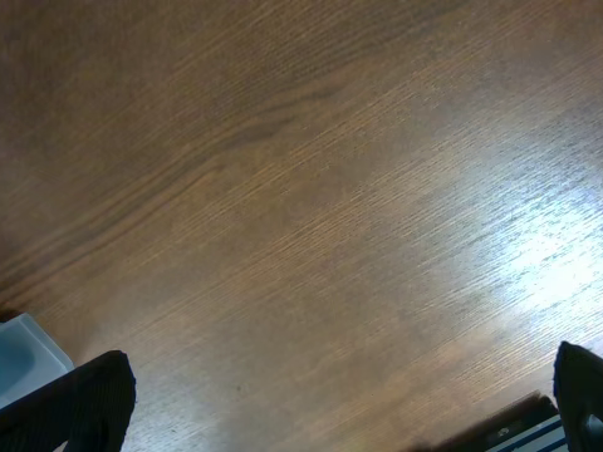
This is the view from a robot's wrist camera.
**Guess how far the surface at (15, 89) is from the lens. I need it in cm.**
roughly 29.0 cm

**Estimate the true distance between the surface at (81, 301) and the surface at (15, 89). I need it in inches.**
roughly 6.4 in

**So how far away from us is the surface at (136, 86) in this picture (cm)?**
roughly 28.7 cm

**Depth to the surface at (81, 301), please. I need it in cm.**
roughly 33.3 cm

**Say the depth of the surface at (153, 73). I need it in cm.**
roughly 28.4 cm

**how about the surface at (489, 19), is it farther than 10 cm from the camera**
yes

